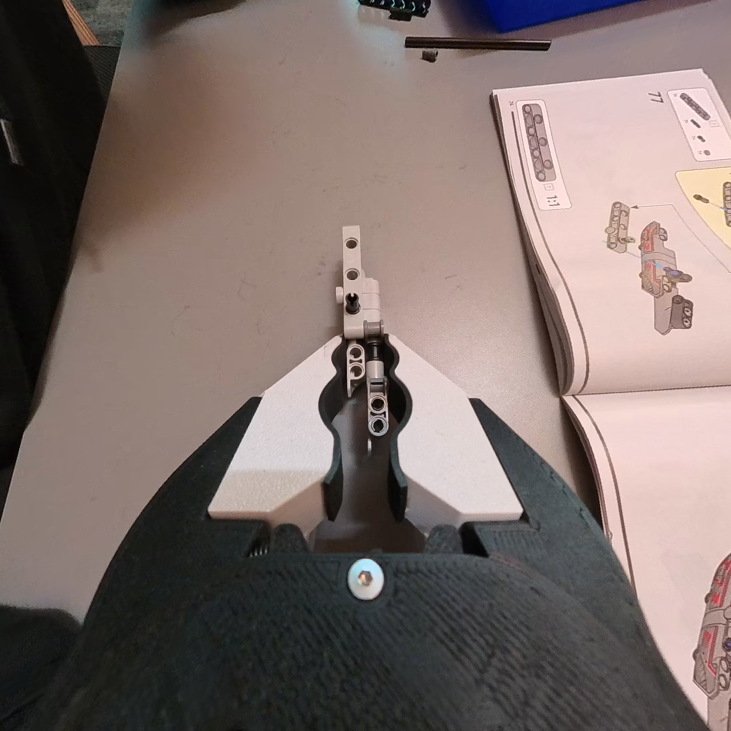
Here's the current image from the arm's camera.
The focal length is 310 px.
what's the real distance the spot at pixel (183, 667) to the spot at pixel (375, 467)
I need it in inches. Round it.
4

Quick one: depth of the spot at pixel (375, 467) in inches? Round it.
5

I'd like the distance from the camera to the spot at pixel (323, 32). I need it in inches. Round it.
9

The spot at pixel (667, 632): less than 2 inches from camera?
no

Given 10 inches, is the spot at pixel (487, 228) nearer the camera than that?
yes

